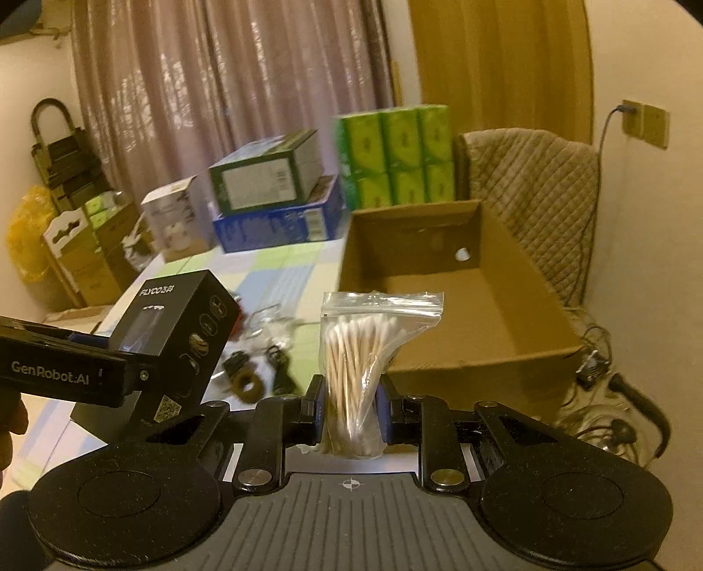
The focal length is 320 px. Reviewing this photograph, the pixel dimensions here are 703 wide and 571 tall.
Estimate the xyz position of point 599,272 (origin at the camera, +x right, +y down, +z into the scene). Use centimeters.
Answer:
(73.7, -9.6, 76.8)

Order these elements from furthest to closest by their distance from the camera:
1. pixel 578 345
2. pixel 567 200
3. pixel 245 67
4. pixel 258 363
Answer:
pixel 245 67
pixel 567 200
pixel 258 363
pixel 578 345

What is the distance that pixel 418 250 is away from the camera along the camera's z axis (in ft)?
1.770

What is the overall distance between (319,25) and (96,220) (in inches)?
57.60

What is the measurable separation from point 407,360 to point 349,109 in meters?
1.414

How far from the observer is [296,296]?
1.893 feet

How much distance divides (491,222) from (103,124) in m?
2.239

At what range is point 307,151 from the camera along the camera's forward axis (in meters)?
0.710

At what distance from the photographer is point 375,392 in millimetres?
128

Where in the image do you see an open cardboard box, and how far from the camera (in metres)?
[472, 318], 0.463 metres

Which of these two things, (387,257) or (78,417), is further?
(387,257)

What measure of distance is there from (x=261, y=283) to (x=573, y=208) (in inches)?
32.55

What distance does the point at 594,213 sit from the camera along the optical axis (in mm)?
726

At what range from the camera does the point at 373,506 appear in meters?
0.050

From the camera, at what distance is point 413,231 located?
1.704 ft

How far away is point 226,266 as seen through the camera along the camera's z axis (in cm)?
71.1

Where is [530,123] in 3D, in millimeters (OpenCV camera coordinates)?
(474, -475, 674)

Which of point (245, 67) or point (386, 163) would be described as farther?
point (245, 67)
